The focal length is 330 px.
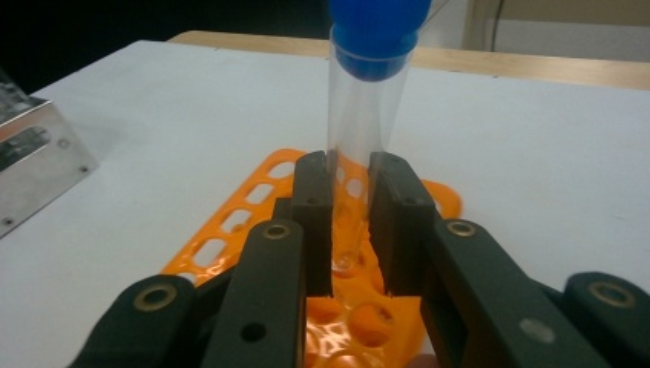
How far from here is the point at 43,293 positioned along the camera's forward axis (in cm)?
22.7

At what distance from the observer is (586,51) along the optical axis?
5.355 feet

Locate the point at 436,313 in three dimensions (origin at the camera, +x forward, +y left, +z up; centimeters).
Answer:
(7.4, -2.5, -2.9)

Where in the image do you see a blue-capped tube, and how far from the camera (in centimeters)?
[368, 115], 6.6 centimeters

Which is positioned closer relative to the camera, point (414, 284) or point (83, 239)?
point (414, 284)

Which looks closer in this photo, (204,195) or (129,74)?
(204,195)

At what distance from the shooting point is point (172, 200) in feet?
0.91

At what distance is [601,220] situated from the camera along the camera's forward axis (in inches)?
8.00

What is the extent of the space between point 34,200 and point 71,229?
0.05 m

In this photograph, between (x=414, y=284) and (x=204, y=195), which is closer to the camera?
(x=414, y=284)

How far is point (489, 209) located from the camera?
223mm

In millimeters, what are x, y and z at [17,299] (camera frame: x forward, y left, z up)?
(227, 210, -79)

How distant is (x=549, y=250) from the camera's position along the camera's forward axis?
19.5 centimetres

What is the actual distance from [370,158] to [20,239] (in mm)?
325

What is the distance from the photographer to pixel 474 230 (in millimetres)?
73

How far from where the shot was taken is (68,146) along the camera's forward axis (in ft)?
0.98

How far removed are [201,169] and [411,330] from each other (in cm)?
23.7

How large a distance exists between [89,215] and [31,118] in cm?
9.2
